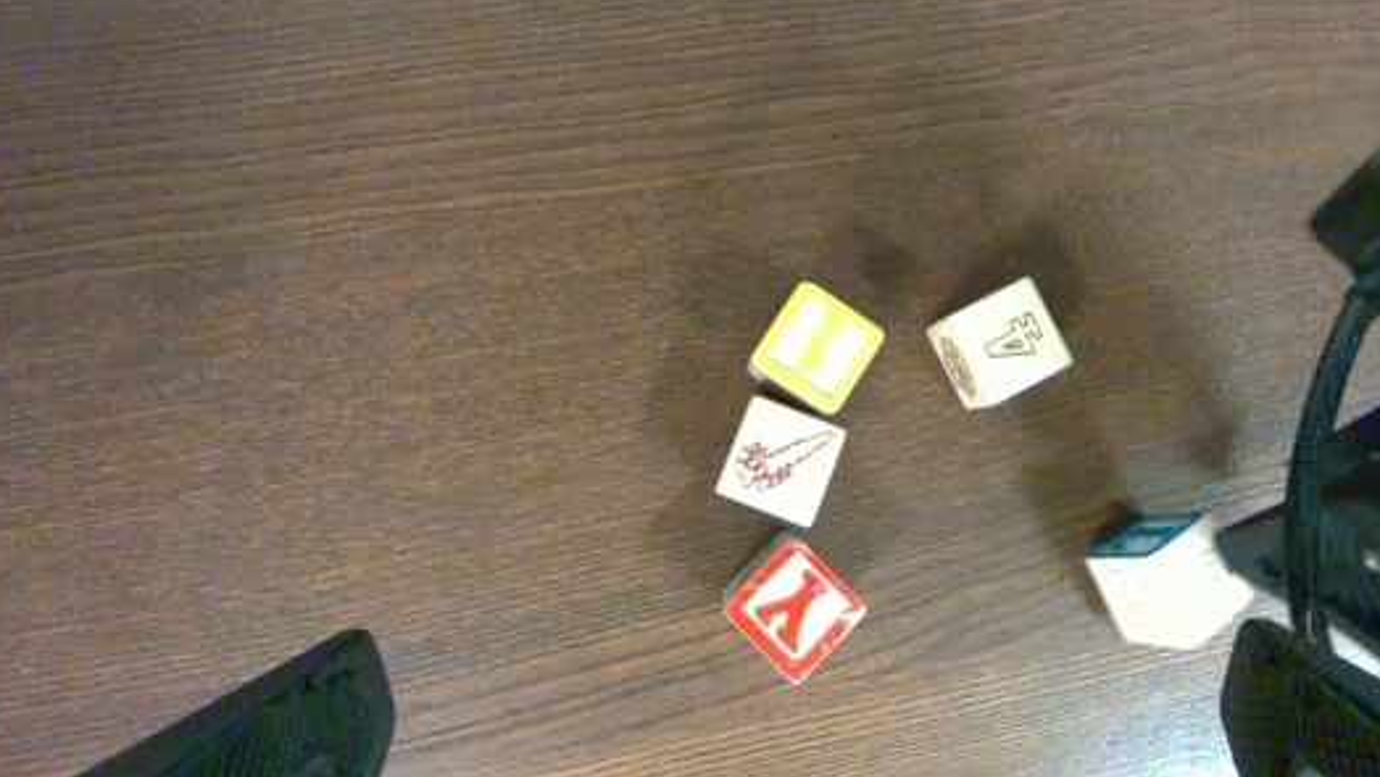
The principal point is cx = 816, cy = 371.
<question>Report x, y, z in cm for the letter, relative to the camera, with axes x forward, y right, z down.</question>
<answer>(26.0, 5.5, -0.8)</answer>
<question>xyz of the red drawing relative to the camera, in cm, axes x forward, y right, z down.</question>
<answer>(24.9, -1.0, 2.6)</answer>
